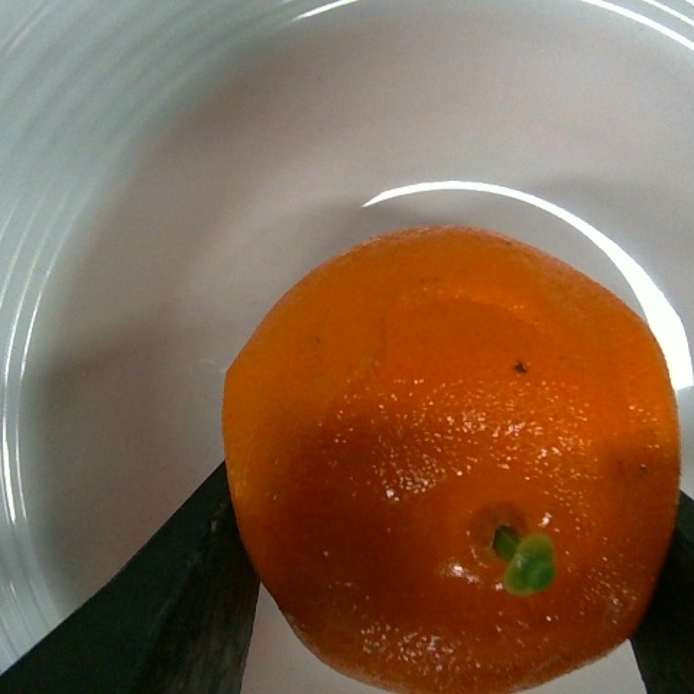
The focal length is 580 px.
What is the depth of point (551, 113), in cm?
11.5
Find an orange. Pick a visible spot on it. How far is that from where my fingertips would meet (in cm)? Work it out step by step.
Where the fingertips would meet: pixel (432, 460), depth ≈ 10.2 cm
Orange: pixel (454, 463), depth ≈ 6.7 cm
Forward = object depth − fingertip depth = 6.7 − 10.2 = -3.5 cm
Right of the fingertips ≈ -0.1 cm
Down from the fingertips ≈ -0.6 cm
Distance = √(forward² + right² + down²) = √((-3.5)² + (-0.1)² + (-0.6)²) = 3.6 cm
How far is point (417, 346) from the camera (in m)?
0.068
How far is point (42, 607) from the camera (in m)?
0.097
